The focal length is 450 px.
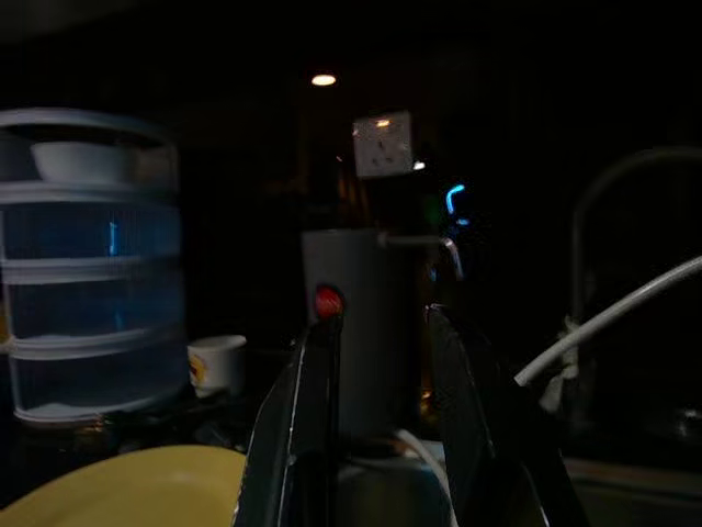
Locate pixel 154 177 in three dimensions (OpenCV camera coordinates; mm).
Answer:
(-303, -119, 685)

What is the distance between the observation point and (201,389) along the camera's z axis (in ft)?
2.015

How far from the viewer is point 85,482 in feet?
1.219

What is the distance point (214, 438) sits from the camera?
0.534 meters

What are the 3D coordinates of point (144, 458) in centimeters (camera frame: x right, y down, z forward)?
(-18.4, 18.2, 39.5)

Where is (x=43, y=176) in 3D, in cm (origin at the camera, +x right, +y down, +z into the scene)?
(-41.8, -10.6, 60.4)

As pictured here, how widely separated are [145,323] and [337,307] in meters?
0.313

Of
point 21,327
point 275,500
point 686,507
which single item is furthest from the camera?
point 21,327

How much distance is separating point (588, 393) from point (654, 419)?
3.18 inches

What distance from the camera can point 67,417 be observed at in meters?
0.565

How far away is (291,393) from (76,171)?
2.157 feet

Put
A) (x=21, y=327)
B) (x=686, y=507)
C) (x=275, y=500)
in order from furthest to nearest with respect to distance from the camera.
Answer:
(x=21, y=327)
(x=686, y=507)
(x=275, y=500)

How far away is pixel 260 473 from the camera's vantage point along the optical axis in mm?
65

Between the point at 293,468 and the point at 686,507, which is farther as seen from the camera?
the point at 686,507

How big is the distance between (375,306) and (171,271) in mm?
356

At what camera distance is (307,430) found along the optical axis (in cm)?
6.9

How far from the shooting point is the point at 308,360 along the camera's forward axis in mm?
83

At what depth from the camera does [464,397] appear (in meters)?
0.079

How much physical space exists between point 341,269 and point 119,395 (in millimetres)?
348

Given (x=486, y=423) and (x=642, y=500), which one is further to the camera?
(x=642, y=500)

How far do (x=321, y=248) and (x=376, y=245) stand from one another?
0.203ft

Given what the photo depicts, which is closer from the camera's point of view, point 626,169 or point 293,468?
point 293,468

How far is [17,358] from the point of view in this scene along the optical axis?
570 millimetres
